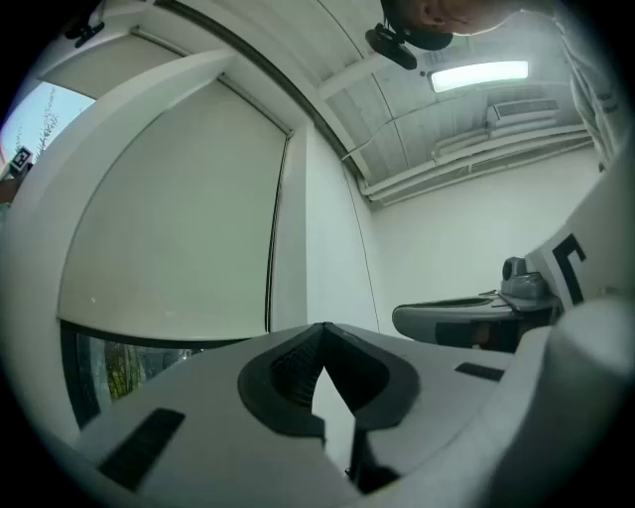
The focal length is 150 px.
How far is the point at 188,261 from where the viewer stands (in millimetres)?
392

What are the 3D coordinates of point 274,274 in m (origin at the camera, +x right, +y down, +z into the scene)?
(-0.208, 0.102, 0.677)

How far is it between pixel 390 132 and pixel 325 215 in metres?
1.442

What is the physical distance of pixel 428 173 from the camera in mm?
1423

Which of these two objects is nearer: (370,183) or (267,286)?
(267,286)

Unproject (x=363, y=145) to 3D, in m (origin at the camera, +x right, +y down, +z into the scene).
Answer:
(0.461, -1.110, 1.321)

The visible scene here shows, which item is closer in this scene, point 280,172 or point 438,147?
point 280,172

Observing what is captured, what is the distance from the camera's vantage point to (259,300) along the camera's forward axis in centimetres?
58.4

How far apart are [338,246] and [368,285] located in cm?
49.5

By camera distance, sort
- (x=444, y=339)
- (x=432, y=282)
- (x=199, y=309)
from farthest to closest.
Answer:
(x=432, y=282)
(x=199, y=309)
(x=444, y=339)

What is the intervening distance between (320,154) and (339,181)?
0.280m

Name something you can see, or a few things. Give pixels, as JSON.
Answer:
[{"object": "blind", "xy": [180, 218]}, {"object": "cord", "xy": [364, 234]}]

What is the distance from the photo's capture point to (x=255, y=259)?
61.7 centimetres

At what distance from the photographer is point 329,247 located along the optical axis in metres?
0.755

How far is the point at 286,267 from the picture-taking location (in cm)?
63.8

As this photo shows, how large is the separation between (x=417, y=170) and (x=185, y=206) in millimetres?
2006

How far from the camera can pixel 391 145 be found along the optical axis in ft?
4.759

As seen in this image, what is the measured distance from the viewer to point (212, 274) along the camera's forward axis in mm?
453
